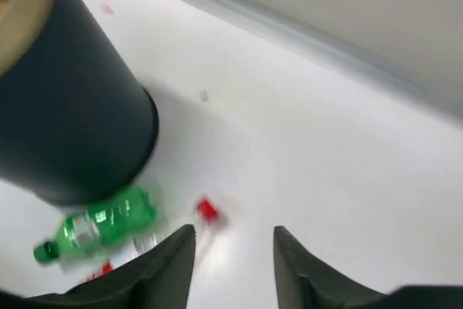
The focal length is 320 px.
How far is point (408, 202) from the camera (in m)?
0.416
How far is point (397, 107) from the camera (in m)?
0.459
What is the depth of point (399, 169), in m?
0.430
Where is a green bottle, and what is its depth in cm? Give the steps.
Pixel: (108, 221)
Endpoints: (34, 257), (149, 203)
Size in pixels = √((149 − 34)² + (257 − 203)²) = 127 px
Actual size ≈ 16.0 cm
Distance = focal length × actual size / size in pixels = 320 × 16.0 / 127 = 40.3 cm
